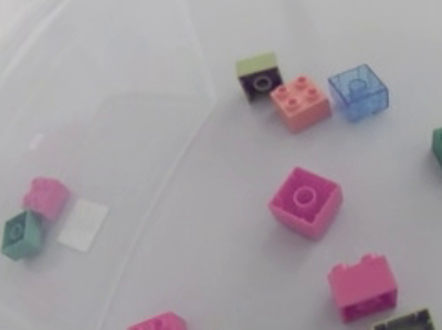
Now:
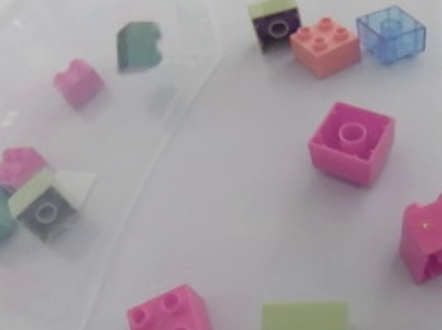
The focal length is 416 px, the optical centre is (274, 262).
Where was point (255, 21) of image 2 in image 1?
[241, 78]
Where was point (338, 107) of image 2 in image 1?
[296, 171]
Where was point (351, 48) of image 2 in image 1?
[321, 107]
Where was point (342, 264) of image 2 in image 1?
[288, 303]
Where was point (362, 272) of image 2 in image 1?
[303, 310]
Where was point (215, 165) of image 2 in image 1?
[201, 210]
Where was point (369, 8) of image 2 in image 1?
[344, 64]
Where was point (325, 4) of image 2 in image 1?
[311, 52]
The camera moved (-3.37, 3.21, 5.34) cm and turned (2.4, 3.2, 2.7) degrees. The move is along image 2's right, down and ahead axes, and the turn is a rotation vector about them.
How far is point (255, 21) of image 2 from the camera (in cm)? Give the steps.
Match in image 1: (241, 78)
Lens distortion: too large to triangulate
Depth by eye ~ 23.3 cm
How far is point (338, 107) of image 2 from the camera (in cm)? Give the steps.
Match in image 1: (296, 171)
Lens distortion: too large to triangulate
Depth by eye ~ 19.4 cm
